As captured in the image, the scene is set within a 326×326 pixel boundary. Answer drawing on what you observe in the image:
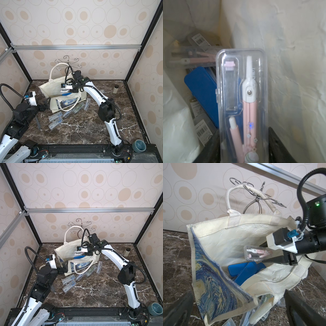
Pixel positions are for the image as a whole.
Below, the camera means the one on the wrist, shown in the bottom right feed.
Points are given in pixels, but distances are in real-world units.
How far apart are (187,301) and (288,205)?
2.311ft

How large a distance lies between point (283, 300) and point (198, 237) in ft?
1.506

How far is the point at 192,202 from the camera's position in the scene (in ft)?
1.560

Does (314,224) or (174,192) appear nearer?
(314,224)

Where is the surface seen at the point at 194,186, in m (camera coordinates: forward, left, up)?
(0.433, 0.249, 0.270)

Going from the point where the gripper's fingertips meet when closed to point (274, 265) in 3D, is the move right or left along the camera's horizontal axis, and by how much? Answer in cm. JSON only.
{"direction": "right", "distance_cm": 9.2}

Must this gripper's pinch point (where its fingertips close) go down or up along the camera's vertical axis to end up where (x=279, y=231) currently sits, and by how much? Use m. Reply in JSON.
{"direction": "up", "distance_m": 0.076}

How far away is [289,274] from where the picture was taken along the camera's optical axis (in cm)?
25.9

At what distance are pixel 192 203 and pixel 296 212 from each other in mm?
679

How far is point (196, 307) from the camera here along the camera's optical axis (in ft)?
1.004

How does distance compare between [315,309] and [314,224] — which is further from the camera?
[315,309]

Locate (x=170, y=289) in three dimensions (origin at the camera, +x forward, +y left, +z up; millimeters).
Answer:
(314, 269, -153)

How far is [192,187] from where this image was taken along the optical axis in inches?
17.16

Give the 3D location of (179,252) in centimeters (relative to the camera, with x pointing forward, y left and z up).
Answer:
(42.9, 32.2, -3.7)

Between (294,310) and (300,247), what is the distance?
0.201 m

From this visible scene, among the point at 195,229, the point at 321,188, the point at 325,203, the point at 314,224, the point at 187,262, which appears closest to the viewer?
the point at 195,229

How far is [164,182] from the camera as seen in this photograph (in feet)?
1.303

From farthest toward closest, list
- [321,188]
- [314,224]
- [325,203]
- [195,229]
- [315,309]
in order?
[321,188]
[315,309]
[314,224]
[325,203]
[195,229]

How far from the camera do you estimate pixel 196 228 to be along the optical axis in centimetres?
15.0

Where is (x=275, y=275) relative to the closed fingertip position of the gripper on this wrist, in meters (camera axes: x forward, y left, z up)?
(0.157, -0.089, -0.028)

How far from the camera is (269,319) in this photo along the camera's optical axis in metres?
0.364

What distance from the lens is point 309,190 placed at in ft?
1.927

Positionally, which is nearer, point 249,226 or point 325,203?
point 325,203

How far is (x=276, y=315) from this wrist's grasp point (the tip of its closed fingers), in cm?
39.1

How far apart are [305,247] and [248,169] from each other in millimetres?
430

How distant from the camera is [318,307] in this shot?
491 millimetres
